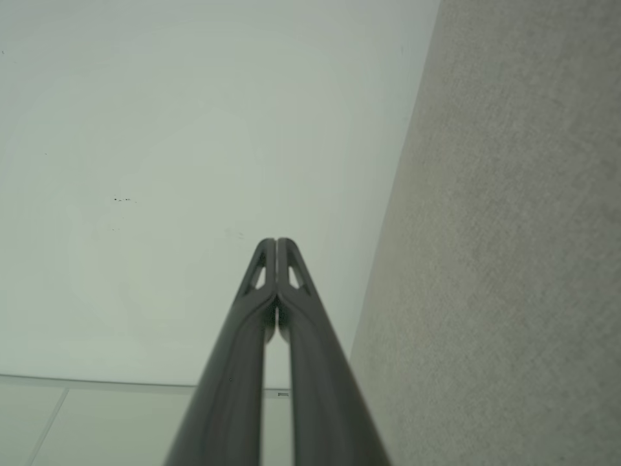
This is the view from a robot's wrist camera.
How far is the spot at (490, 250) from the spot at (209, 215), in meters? 0.56m
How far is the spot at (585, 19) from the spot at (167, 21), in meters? 0.52m
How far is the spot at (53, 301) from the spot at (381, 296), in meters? 0.82m
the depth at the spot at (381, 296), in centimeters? 44cm
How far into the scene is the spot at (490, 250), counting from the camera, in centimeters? 22cm
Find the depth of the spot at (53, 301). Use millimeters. 740mm
